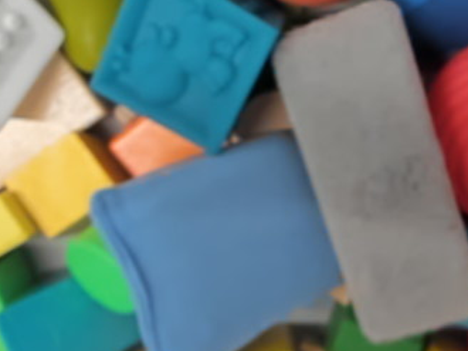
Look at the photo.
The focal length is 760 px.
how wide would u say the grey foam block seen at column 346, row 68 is The real-world width of the grey foam block seen at column 346, row 68 is close to 4.9 cm.
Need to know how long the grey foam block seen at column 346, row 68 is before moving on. Based on the photo, the length of the grey foam block seen at column 346, row 68 is estimated at 12.1 cm.
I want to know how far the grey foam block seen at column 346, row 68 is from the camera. In this image, the depth of the grey foam block seen at column 346, row 68 is roughly 27.6 cm.
